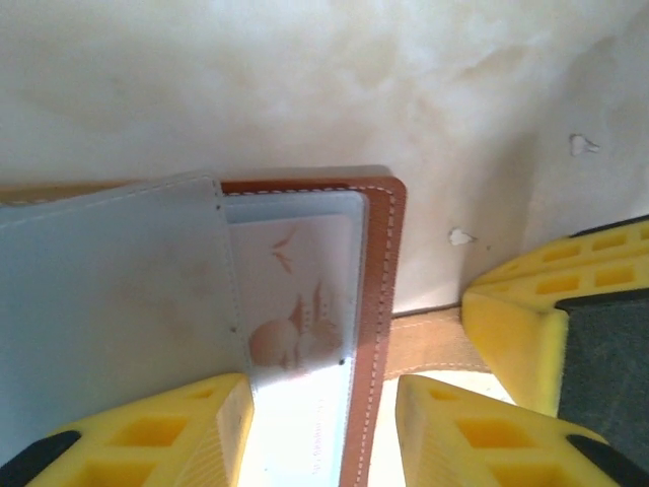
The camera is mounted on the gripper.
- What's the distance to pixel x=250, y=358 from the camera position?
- 9 cm.
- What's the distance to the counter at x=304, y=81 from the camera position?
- 8 cm.
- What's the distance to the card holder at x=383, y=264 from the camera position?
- 10 cm.
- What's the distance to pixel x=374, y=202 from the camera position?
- 10 cm.
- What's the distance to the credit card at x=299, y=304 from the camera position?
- 10 cm.
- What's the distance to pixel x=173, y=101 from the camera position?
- 7 cm.
